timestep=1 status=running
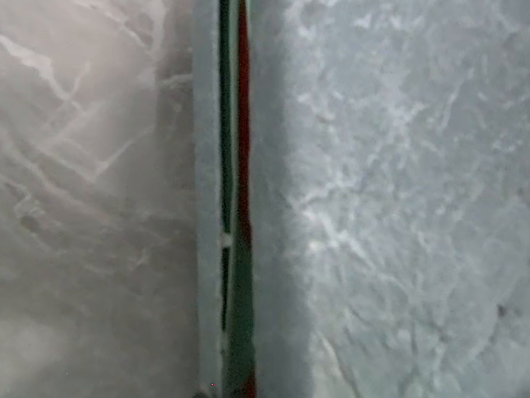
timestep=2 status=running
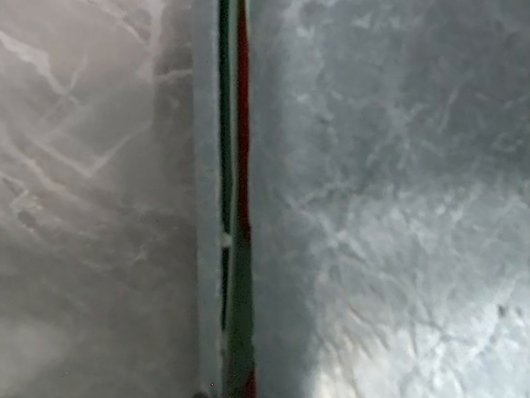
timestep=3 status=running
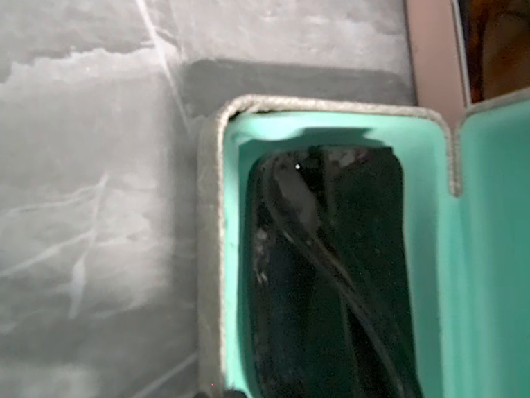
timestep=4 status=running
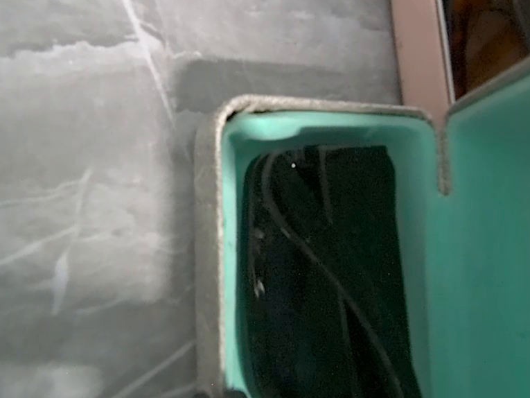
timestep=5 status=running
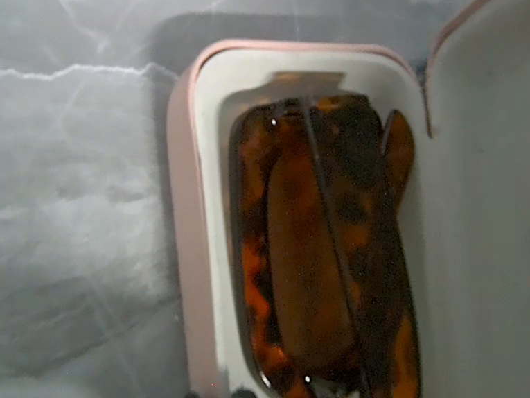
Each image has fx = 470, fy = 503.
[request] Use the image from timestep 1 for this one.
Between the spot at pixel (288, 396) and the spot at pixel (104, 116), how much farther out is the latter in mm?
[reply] approx. 33 mm
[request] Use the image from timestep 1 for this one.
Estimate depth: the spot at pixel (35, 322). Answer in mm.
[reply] approx. 104 mm
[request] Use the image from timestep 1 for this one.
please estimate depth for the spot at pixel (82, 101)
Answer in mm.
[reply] approx. 108 mm
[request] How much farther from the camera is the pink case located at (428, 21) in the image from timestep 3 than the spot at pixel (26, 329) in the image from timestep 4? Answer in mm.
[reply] 42 mm
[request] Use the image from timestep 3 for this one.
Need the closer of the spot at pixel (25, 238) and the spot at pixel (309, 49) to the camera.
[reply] the spot at pixel (25, 238)
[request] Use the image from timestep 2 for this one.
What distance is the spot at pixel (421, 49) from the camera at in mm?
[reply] approx. 84 mm
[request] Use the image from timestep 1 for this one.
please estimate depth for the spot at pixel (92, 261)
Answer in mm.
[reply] approx. 110 mm
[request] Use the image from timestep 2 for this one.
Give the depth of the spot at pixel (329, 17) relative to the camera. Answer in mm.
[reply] approx. 79 mm
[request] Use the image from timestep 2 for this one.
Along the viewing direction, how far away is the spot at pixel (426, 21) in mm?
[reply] approx. 84 mm
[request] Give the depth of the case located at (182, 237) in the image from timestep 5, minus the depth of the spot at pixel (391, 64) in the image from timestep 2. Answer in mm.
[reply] 21 mm
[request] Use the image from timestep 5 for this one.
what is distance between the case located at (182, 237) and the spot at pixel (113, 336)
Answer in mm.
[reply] approx. 24 mm
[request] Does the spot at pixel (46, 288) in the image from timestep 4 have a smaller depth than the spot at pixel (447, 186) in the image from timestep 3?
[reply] yes
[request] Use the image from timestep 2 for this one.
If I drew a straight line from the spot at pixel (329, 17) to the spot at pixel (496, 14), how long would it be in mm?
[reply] approx. 35 mm
